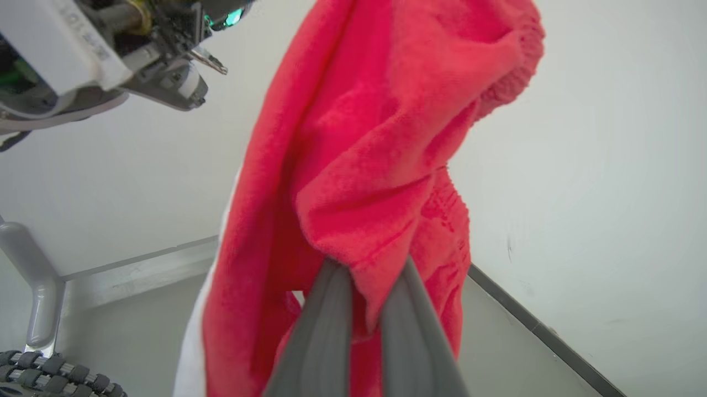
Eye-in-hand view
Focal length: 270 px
How far from the camera would you say the surface at (514, 137) is? Tell me briefly. -> I'd estimate 71.3cm.
Could you work out the distance between the surface at (649, 117) and the surface at (653, 317)? Tell me briefly. -> Roughly 40.8cm in a straight line.
Is distance camera to the surface at (649, 117) smaller than 110cm? (Y/N) -> Y
